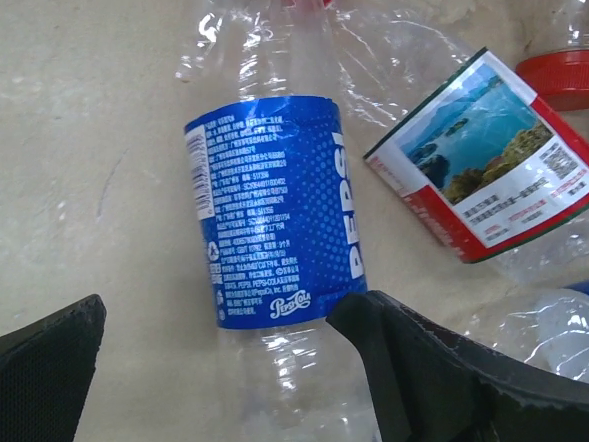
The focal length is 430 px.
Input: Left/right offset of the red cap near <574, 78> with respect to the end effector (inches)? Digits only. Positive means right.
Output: +5.6
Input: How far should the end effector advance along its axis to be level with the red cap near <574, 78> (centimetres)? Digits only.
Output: 8.7
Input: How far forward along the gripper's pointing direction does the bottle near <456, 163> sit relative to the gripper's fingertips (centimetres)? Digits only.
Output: 4.4
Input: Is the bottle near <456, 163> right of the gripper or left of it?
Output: right
